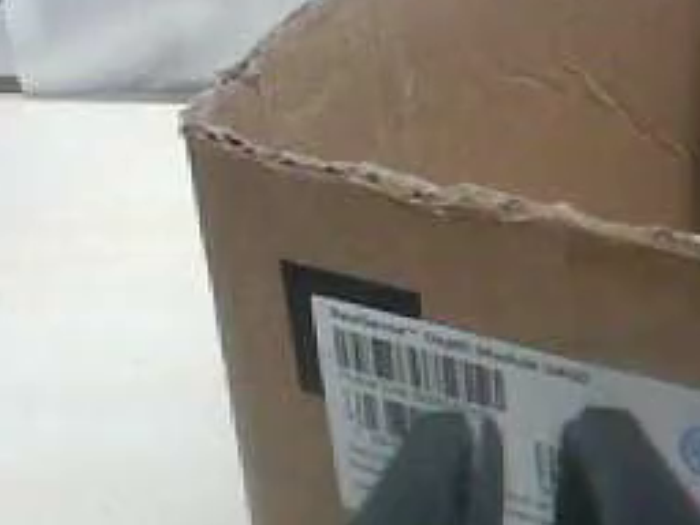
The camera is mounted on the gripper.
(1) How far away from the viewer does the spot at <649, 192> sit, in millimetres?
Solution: 427 millimetres.
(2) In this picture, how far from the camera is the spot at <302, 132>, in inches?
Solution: 9.8 inches.
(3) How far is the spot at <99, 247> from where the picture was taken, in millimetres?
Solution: 586 millimetres.
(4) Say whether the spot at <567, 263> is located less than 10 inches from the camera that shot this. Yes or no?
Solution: Yes.
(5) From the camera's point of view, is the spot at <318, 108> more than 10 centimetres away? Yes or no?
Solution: Yes.
